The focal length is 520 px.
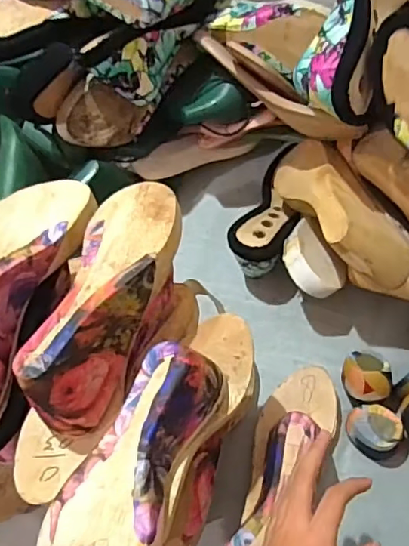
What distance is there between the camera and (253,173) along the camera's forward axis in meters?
0.763

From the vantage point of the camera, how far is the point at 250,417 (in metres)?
0.586

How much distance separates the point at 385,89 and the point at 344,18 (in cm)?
8.9

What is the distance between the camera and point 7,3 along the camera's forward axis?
0.628 m

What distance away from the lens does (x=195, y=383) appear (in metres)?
0.403

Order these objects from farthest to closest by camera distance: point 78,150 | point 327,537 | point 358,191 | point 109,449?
point 78,150 > point 358,191 > point 109,449 > point 327,537

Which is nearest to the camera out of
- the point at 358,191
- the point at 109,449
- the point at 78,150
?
the point at 109,449

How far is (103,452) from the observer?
1.209ft

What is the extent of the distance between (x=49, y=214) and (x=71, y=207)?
0.020 m

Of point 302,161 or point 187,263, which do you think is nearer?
point 302,161

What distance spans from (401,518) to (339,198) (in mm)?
344

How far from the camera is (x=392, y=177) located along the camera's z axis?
0.562 m

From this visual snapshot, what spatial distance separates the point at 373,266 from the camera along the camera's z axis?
20.78 inches

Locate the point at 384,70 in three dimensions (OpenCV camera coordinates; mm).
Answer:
(165, -183, 481)

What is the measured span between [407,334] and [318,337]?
11.1 cm

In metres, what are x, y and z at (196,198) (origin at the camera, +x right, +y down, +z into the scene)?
(-0.009, -0.102, 0.752)

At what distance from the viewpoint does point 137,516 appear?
0.339 m

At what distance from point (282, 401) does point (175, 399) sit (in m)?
0.216

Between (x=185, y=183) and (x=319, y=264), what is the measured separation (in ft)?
0.858

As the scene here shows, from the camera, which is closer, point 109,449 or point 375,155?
point 109,449

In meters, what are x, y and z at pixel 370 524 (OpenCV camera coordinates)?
(0.174, 0.265, 0.515)

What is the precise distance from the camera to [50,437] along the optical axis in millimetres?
456

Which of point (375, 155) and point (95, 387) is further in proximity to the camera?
point (375, 155)
